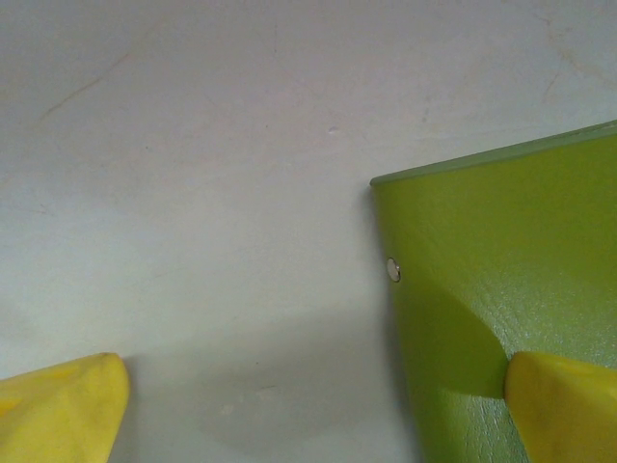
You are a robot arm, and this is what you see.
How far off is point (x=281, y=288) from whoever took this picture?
3.9 in
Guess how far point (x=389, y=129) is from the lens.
3.8 in
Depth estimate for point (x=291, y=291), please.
4.0 in
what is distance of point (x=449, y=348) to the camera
3.5 in
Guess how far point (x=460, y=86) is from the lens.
3.8 in
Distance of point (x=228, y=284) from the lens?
3.9 in
